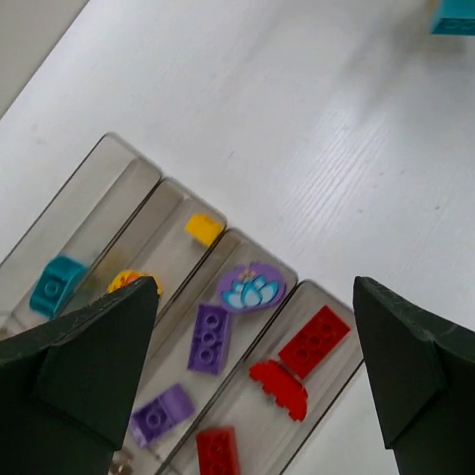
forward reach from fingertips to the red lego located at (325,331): 76 mm
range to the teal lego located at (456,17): 341 mm
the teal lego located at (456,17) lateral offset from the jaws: Right by 176 mm
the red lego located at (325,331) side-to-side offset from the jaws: Right by 58 mm
